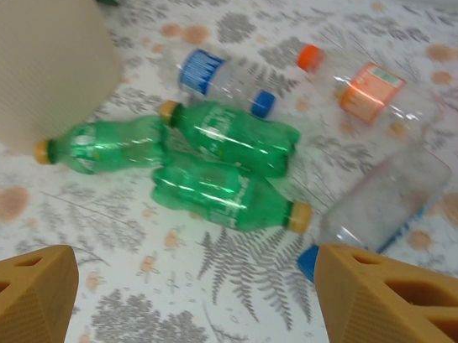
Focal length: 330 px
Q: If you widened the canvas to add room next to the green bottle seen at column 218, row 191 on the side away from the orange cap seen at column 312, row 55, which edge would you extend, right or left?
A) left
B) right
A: A
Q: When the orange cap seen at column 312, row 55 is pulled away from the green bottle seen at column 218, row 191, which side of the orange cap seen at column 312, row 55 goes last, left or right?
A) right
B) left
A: B
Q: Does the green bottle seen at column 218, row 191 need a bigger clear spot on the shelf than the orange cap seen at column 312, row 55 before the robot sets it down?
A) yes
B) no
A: A
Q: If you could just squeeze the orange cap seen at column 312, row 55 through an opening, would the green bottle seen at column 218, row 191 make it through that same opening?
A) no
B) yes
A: A
